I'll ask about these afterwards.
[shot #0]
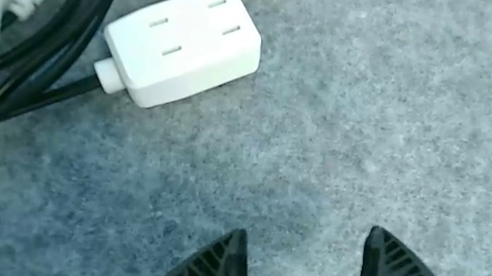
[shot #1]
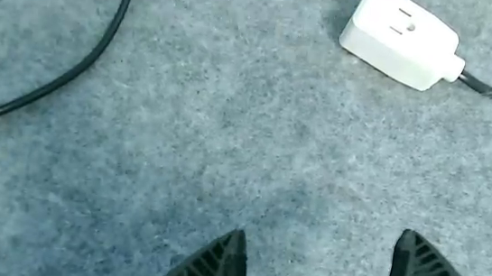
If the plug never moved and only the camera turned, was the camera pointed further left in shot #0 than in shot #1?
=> no
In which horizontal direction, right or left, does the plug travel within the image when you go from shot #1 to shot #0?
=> left
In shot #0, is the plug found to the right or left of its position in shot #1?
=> left
